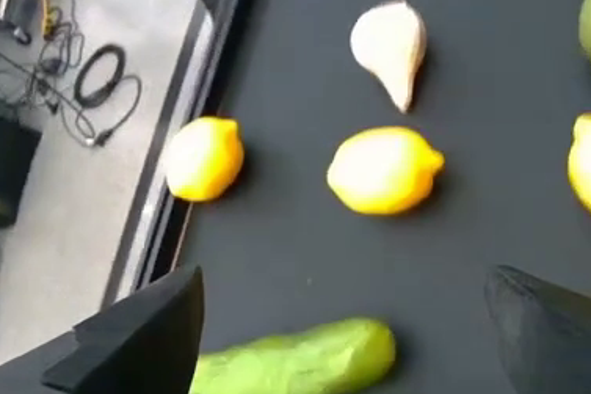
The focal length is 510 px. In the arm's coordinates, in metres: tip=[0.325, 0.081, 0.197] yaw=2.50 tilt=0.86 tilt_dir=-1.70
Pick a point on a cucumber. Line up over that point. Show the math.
Cucumber: pixel (295, 361)
Where the gripper would land: (508, 364)
Offset right in the picture ≈ -0.112 m
Offset up in the picture ≈ 0.004 m
Picture right, in the arm's axes = (cos(yaw), sin(yaw)) = (cos(2.50), sin(2.50)) = (-0.801, 0.598)
Picture up, in the arm's axes = (-sin(yaw), cos(yaw)) = (-0.598, -0.801)
Move = offset right * picture right + offset up * picture up = -0.112 * (-0.801, 0.598) + 0.004 * (-0.598, -0.801) = (0.087, -0.070) m
Target = tip + move = (0.325, 0.081) + (0.087, -0.070) = (0.412, 0.011) m
Length of the move = sqrt(0.087^2 + (-0.070)^2) = 0.112 m
Lined up already (within 0.02 m)? 0.112 >= 0.02, so no
